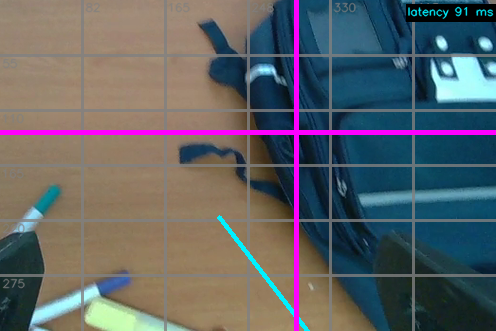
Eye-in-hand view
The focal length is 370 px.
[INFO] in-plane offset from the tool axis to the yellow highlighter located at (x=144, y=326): Left: 2.2 inches, down: 8.9 inches
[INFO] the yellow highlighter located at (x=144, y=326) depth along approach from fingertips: 5.7 inches
